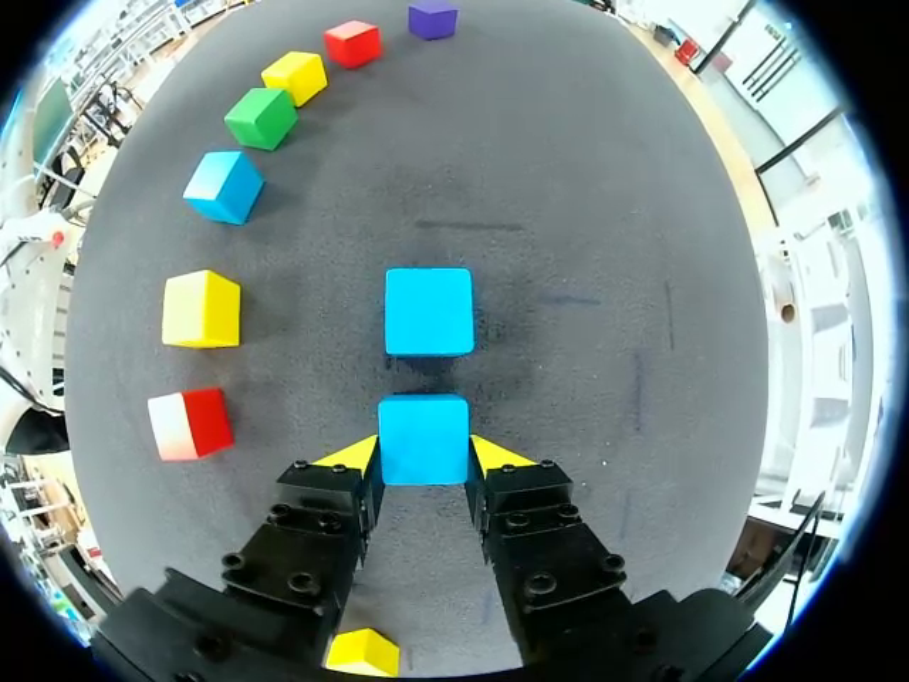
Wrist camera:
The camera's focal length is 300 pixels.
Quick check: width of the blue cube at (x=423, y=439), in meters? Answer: Something like 0.028 meters.
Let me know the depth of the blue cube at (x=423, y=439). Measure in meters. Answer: About 0.090 meters.
